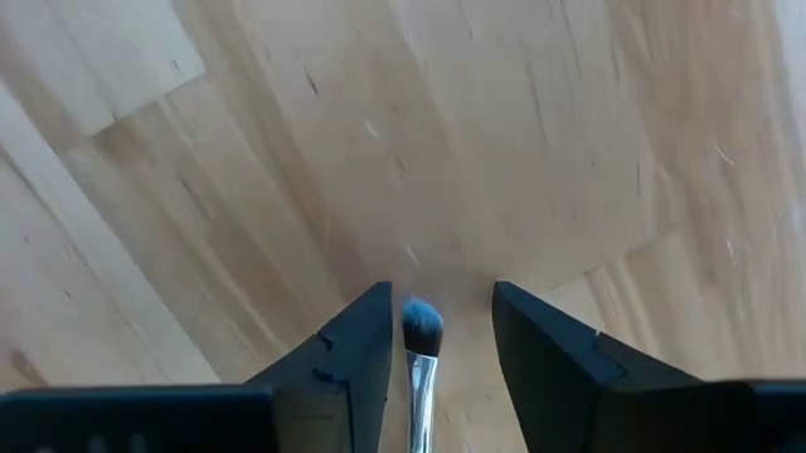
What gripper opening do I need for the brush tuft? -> Around 1.1 centimetres.
